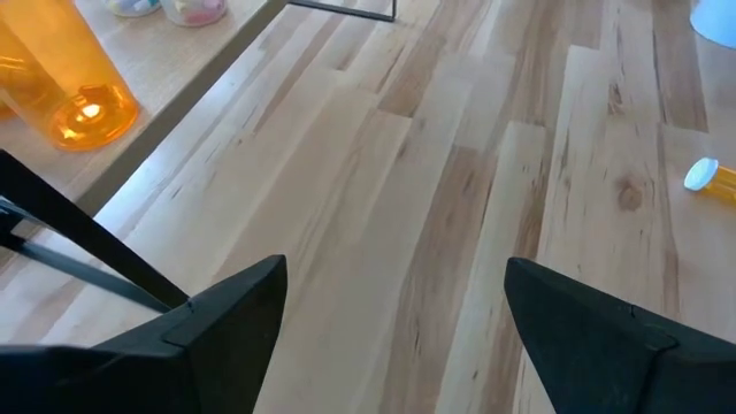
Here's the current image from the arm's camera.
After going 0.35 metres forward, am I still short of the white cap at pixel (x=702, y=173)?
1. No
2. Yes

1.

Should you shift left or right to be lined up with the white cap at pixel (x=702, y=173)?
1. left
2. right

2.

